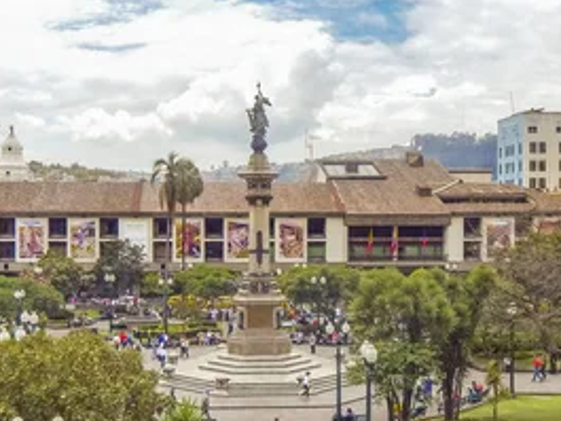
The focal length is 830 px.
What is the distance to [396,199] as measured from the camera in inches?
2872

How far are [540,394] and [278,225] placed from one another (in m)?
38.6

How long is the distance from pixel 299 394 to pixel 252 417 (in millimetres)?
4069

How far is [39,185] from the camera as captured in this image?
72.5 meters

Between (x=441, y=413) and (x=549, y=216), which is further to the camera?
(x=549, y=216)

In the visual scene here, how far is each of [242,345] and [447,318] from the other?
13801mm

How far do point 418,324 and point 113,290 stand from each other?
3962cm

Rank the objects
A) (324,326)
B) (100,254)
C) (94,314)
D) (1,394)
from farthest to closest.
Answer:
(100,254) > (94,314) > (324,326) > (1,394)

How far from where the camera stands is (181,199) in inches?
2293

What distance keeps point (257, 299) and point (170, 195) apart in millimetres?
21845

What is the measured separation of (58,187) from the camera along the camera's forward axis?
237 ft

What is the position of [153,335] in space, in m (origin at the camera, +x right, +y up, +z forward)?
(-7.14, -7.02, 46.23)

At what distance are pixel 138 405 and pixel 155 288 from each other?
45747 mm

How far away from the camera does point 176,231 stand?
69769 millimetres

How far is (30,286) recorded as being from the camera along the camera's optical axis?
1866 inches

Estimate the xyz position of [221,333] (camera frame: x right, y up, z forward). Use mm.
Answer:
(-3481, -7200, 48245)

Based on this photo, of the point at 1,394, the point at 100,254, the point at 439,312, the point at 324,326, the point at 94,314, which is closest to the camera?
the point at 1,394

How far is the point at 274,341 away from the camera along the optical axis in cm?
3754

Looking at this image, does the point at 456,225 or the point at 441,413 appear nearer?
the point at 441,413

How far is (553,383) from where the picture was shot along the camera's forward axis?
35.8m

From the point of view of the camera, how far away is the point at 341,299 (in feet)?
162

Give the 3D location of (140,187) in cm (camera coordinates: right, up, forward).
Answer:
(-1257, 206, 7405)
